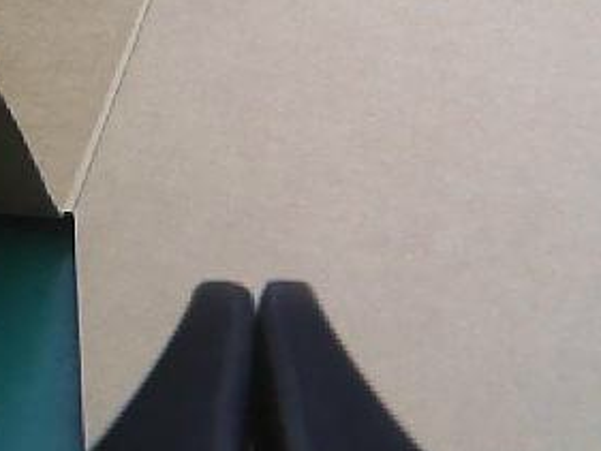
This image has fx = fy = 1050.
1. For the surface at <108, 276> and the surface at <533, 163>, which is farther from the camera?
The surface at <533, 163>
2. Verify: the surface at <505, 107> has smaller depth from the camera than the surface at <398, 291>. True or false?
False
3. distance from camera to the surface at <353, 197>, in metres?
0.357 m
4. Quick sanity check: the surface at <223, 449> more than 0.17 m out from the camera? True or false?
False
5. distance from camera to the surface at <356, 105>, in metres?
0.385 m
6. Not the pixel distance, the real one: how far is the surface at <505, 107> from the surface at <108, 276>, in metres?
0.162 m
